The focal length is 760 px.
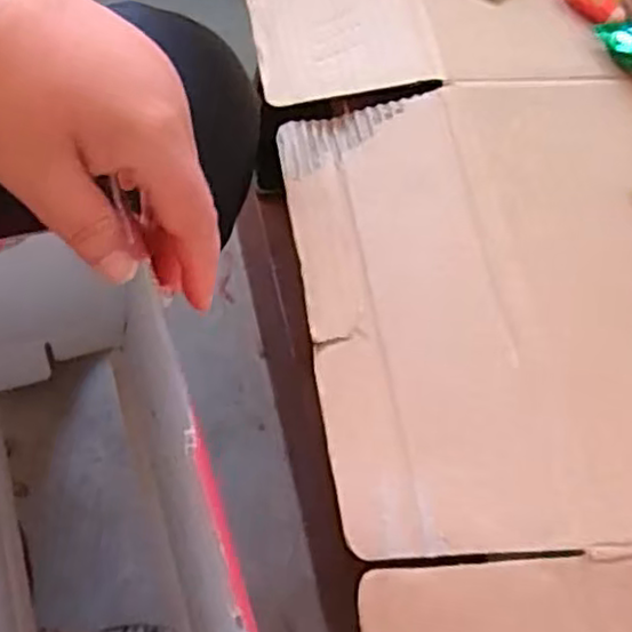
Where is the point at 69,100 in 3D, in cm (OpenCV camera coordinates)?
(-8.5, -7.5, 24.3)

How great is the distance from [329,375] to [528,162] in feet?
0.604

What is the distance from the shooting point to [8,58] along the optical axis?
9.22 inches

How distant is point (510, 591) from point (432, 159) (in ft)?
0.809

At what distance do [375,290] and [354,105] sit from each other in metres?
0.131

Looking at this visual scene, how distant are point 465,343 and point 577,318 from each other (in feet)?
0.205

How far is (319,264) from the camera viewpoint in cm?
47.6

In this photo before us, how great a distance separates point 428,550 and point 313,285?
6.06 inches

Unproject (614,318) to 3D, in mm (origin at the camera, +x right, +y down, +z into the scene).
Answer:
(161, -5, 479)

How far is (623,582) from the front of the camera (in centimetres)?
43.8

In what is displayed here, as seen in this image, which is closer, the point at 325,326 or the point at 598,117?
the point at 325,326

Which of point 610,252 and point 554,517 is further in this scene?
point 610,252

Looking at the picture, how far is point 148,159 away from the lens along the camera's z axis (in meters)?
0.261

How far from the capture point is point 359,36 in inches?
20.75

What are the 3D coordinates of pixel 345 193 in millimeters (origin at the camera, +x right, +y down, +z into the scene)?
(16, -83, 500)

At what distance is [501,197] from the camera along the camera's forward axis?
1.616 ft

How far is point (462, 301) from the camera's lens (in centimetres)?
47.4

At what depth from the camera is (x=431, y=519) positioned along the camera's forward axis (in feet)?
1.449

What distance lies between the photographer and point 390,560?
0.430 m

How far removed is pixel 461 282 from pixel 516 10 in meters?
0.223

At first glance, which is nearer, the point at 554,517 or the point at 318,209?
the point at 554,517
